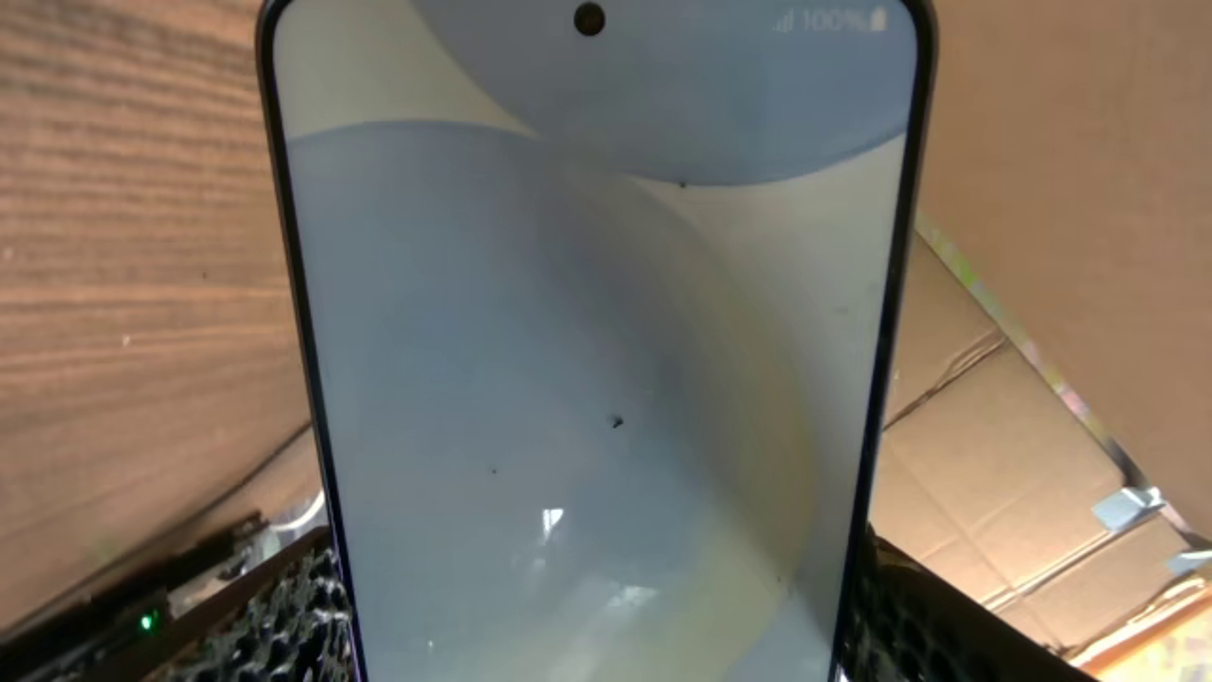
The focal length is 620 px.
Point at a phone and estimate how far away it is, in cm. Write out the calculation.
Pixel: (599, 180)
Edges: (302, 341), (891, 341)
Size in pixels = 891 − 302 = 589 px
Physical size ≈ 7.1 cm
Distance = focal length × physical size ÷ size in pixels = 620 × 7.1 ÷ 589 = 7.5 cm
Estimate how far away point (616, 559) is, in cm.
8.4
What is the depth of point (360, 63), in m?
0.065
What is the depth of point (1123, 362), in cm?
59.5
